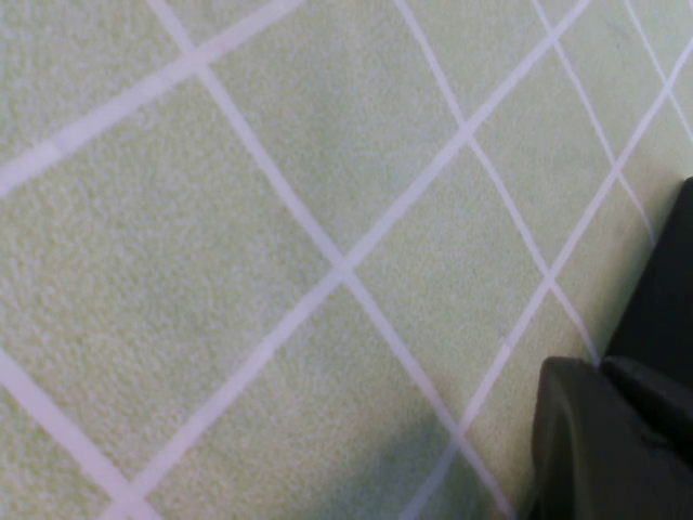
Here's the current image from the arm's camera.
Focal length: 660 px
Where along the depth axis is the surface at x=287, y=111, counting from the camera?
0.108 m
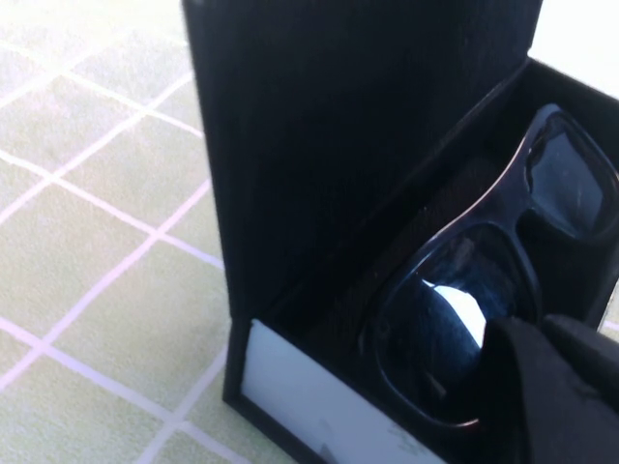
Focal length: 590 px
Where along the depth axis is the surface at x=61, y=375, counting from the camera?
0.146 m
